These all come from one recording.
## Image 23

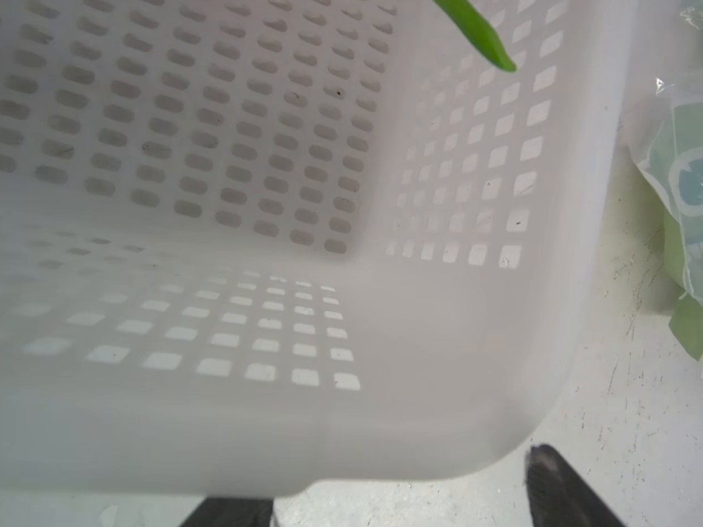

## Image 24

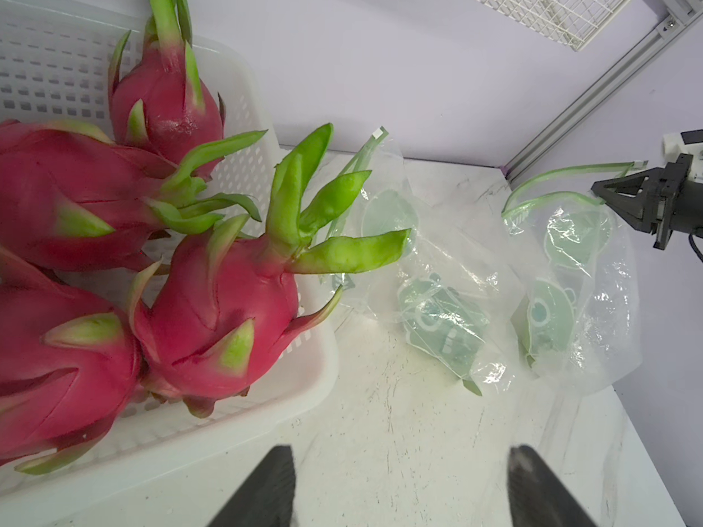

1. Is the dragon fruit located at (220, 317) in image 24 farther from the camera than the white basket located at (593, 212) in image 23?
Yes.
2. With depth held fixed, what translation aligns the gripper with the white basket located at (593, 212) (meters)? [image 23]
Right by 0.050m; up by 0.052m.
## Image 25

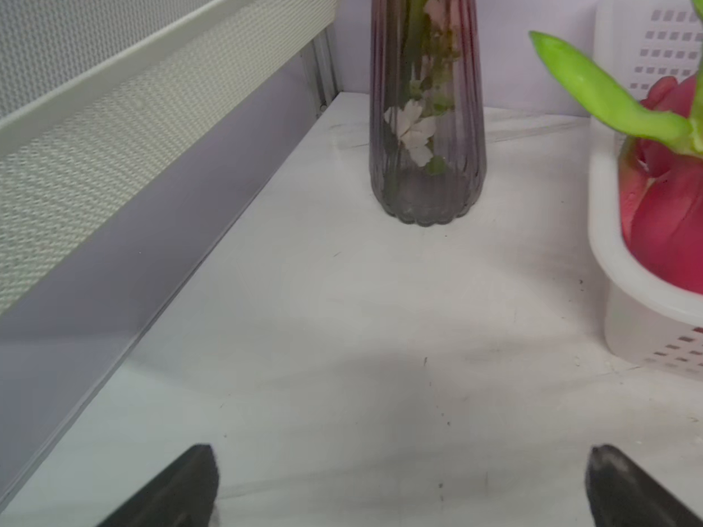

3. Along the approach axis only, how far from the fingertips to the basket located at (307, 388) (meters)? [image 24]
0.147m.
